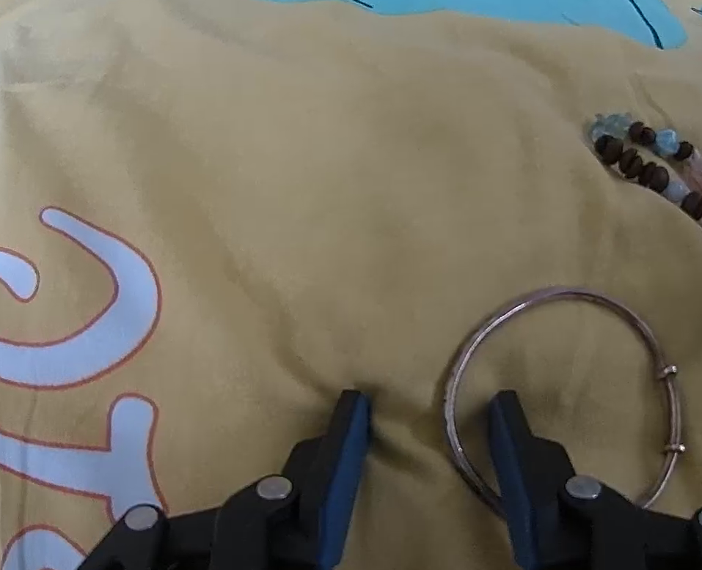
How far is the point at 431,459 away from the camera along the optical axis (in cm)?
9.7

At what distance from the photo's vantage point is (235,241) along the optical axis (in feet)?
0.407

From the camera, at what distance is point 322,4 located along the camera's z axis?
0.646 feet

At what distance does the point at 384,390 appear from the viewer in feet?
0.339

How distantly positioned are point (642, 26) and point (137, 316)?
29.2 cm

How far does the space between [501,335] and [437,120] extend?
0.259 ft

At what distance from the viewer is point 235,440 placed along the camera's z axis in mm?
96

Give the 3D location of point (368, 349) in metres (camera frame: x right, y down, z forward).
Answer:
(0.004, 0.015, 0.107)

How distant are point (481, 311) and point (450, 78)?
3.82 inches

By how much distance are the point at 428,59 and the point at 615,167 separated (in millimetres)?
85

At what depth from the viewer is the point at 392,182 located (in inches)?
5.20

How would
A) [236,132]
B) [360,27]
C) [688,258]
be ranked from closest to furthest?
[688,258] → [236,132] → [360,27]

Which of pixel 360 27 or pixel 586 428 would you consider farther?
pixel 360 27

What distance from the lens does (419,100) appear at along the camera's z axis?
150 millimetres

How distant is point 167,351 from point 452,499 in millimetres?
77

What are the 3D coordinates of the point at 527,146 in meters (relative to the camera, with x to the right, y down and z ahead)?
(0.058, -0.047, 0.137)

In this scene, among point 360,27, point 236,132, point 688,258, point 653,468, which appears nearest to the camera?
point 653,468

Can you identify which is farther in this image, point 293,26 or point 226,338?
point 293,26

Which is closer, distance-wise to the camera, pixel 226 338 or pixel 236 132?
pixel 226 338

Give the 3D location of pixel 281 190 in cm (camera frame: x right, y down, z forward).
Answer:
(-2.1, -2.8, 13.3)

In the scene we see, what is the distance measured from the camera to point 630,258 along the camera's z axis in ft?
0.377

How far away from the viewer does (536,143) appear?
137 millimetres

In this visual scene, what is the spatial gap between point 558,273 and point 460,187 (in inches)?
1.54
